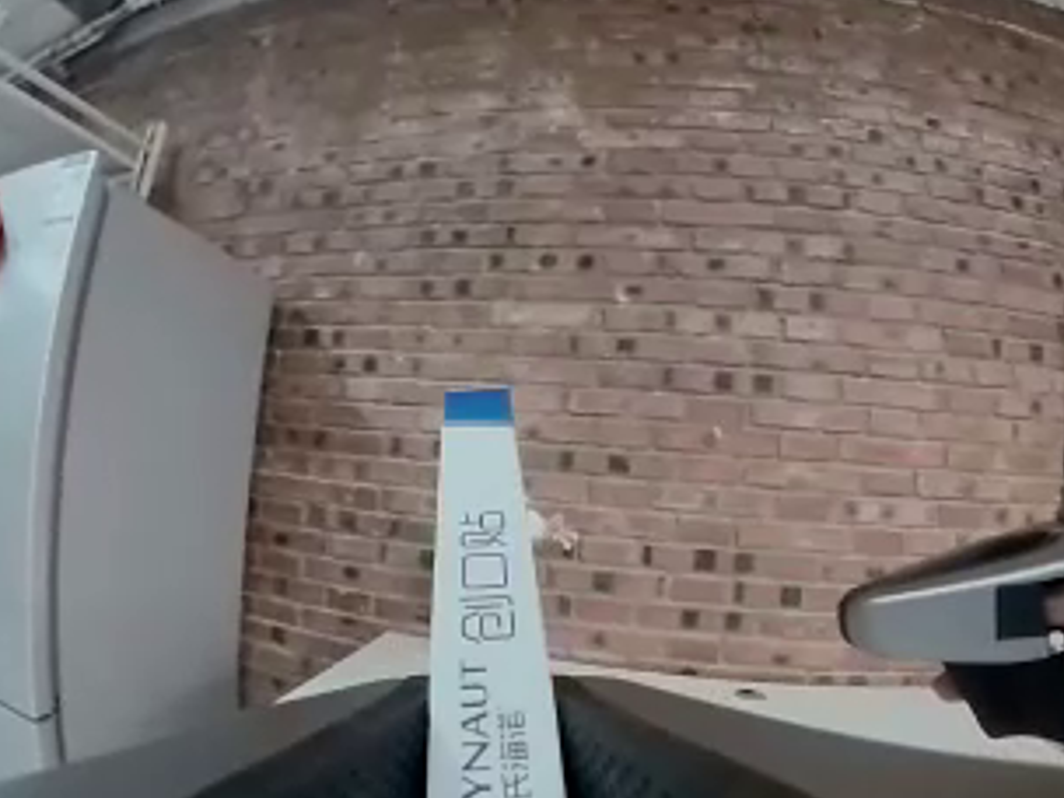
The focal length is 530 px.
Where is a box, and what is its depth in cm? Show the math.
Pixel: (495, 663)
Opposite edges: (428, 684), (551, 684)
Size in pixels = 551 - 428 = 123 px
Real size ≈ 2.4 cm
Depth = focal length × real size / size in pixels = 530 × 2.4 / 123 = 10.3 cm
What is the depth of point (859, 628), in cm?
17.6
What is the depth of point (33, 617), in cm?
58.8
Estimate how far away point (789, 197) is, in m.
0.997
